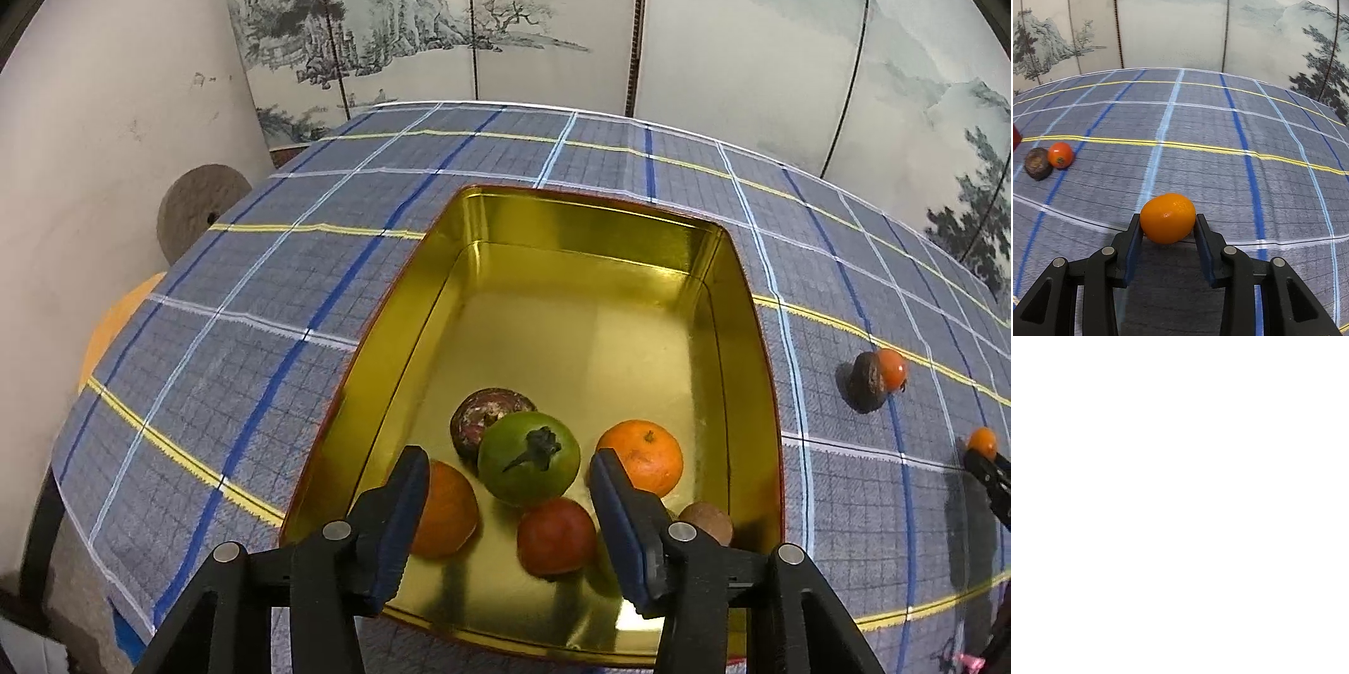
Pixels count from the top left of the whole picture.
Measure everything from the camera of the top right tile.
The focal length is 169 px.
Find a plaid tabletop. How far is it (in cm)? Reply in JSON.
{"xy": [1223, 121], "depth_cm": 22.9}
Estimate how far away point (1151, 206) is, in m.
0.106
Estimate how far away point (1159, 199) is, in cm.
10.9
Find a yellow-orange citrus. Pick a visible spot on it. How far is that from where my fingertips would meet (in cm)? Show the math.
Where the fingertips would meet: at (1168, 222), depth ~ 12.9 cm
Yellow-orange citrus: at (1168, 218), depth ~ 9.9 cm
Forward = object depth - fingertip depth = 9.9 - 12.9 = -3.0 cm
Right of the fingertips ~ -0.1 cm
Down from the fingertips ~ -1.1 cm
Distance = sqrt(forward**2 + right**2 + down**2) = sqrt((-3.0)**2 + (-0.1)**2 + (-1.1)**2) = 3.2 cm
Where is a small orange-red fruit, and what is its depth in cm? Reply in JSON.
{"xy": [1060, 154], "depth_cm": 15.9}
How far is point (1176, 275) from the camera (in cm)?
10.7
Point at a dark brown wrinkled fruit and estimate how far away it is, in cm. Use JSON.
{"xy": [1038, 163], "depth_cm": 15.5}
